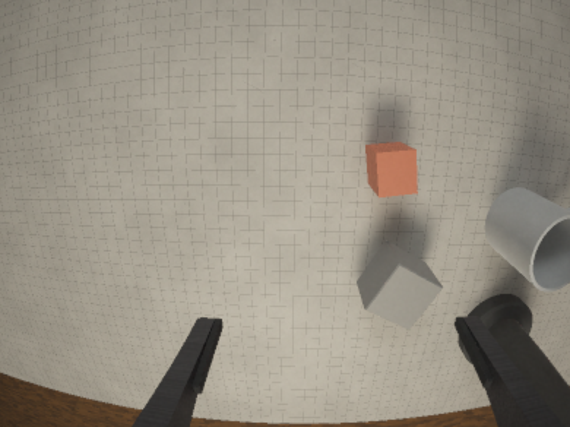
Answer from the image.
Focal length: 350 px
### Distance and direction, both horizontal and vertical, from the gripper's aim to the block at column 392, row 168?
4.6 centimetres to the right and 1.7 centimetres up.

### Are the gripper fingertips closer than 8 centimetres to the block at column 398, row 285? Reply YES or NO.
NO.

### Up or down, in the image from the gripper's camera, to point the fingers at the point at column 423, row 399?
Down.

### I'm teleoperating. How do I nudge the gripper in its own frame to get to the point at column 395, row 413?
9.6 centimetres to the right, 29.9 centimetres down and 17.0 centimetres forward.

